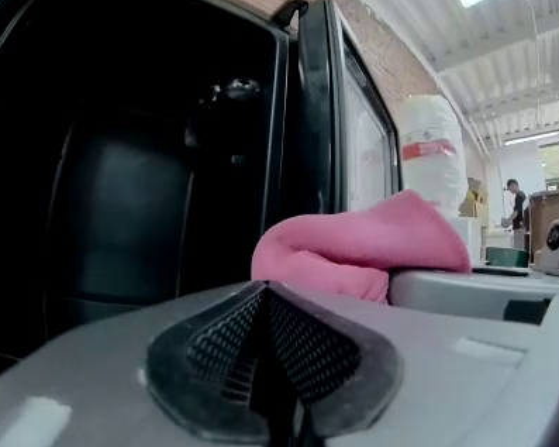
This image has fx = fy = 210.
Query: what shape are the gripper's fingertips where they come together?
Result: they taper together to a point, like a wedge.
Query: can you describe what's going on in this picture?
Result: a black gripper is pointing out over a light grey surface with a folded pink cloth lying just beyond it. there's a dark open compartment on the left with its door swung open. in the background there's a brick wall, a big white wrapped bundle and a person standing off to the right.
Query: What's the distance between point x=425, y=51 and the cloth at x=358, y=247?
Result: Best guess: 3201 millimeters.
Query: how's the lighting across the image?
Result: it's uneven, with the left side very dark and the right side bright from the overhead lights.
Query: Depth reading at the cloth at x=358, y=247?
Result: About 108 millimeters from the camera.
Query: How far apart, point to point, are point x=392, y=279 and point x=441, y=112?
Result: Close to 853 millimeters.
